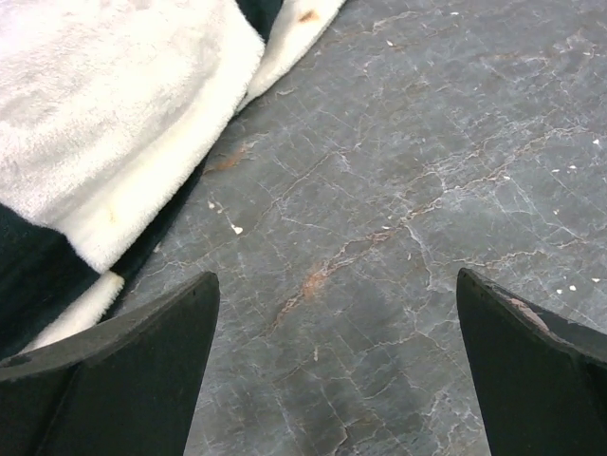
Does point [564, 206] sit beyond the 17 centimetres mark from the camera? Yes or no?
Yes
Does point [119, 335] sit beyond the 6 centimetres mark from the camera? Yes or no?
Yes
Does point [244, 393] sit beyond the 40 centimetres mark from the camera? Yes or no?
No
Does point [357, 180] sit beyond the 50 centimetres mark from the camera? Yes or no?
No
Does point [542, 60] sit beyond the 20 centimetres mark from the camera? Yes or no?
Yes
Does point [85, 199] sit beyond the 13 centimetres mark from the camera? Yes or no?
Yes
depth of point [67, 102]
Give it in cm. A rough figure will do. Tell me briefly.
18 centimetres.
